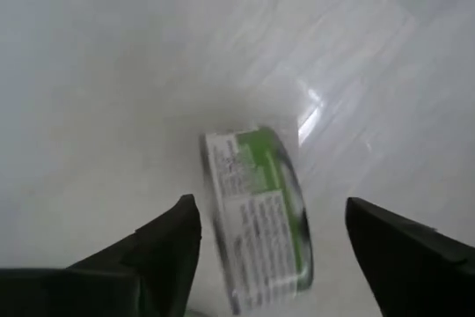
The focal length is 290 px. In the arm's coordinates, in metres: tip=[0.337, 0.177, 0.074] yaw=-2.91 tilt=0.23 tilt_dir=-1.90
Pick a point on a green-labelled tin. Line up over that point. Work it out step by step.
Green-labelled tin: pixel (258, 209)
Going straight down, the gripper lands at: (276, 208)
Offset right in the picture ≈ -0.008 m
Offset up in the picture ≈ 0.002 m
Picture right, in the arm's axes = (cos(yaw), sin(yaw)) = (cos(-2.91), sin(-2.91)) = (-0.973, -0.230)
Picture up, in the arm's axes = (-sin(yaw), cos(yaw)) = (0.230, -0.973)
Move = offset right × picture right + offset up × picture up = -0.008 × (-0.973, -0.230) + 0.002 × (0.230, -0.973) = (0.008, 0.000) m
Goal = tip + move = (0.337, 0.177) + (0.008, 0.000) = (0.345, 0.177) m
Length of the move = √(0.008² + 0.000²) = 0.008 m
Lined up already (within 0.02 m)? 0.008 < 0.02, so yes
